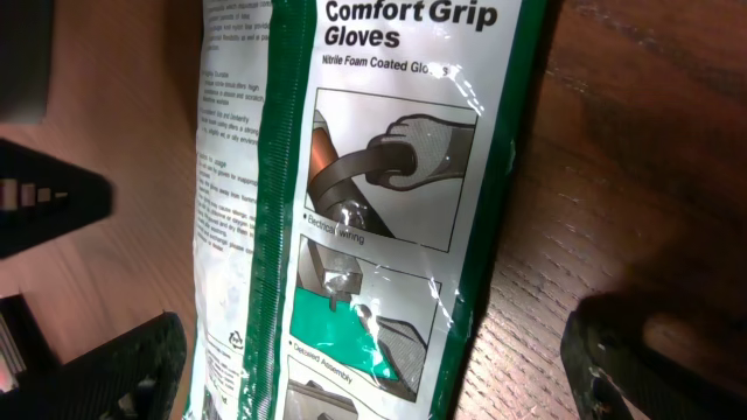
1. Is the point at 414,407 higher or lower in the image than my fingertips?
The point at 414,407 is lower in the image.
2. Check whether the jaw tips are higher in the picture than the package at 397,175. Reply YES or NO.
NO.
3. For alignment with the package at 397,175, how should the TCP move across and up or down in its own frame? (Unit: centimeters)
Move 0.8 centimeters to the right and 3.5 centimeters up.
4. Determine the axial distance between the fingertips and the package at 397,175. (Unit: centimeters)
Something like 3.0 centimeters.
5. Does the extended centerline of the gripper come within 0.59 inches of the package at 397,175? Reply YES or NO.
NO
